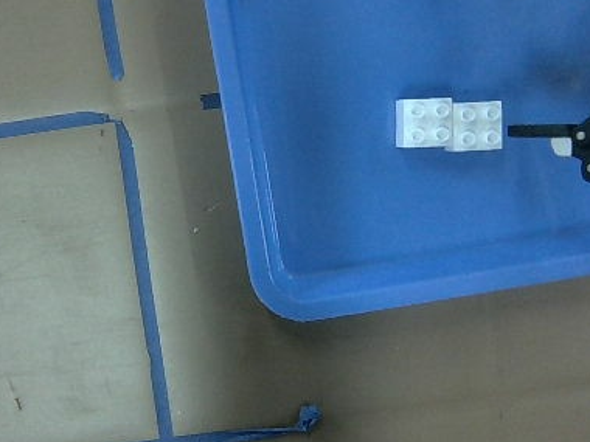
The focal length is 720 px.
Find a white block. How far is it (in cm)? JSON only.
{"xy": [424, 121], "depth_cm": 47.7}
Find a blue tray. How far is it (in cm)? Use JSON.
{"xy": [351, 5], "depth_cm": 48.8}
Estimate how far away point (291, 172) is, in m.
0.50
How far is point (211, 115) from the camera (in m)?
0.50
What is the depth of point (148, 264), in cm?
50.7
